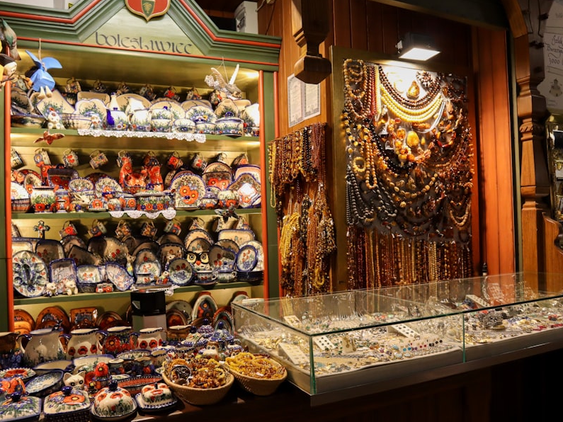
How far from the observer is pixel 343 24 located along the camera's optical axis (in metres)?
3.12

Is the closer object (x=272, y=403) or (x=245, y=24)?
(x=272, y=403)

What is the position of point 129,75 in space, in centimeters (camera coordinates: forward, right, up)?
(359, -106, 95)

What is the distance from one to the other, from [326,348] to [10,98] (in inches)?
97.6

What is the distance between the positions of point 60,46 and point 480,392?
116 inches

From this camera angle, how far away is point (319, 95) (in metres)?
3.09

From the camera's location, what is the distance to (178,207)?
3.45m

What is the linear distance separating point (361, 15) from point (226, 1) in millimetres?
1576

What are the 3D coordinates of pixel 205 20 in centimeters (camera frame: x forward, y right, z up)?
(338, -50, 127)

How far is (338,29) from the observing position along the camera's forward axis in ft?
10.2

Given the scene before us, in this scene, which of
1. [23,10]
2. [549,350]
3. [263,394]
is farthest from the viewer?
[23,10]

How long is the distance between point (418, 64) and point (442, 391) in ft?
7.21

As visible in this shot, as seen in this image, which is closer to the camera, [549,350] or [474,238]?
[549,350]

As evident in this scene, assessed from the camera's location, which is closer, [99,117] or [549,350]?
[549,350]

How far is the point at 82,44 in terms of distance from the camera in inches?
122

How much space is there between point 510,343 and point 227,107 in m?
2.46

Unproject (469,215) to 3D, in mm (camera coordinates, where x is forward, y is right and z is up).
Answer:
(3408, 1291, -31)

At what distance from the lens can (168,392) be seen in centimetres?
159

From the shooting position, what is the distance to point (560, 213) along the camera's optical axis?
3.14 metres

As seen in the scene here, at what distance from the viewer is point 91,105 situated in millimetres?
3401

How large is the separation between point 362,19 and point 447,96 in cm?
80

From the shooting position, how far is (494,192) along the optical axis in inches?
132

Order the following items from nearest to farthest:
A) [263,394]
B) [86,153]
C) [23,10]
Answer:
1. [263,394]
2. [23,10]
3. [86,153]
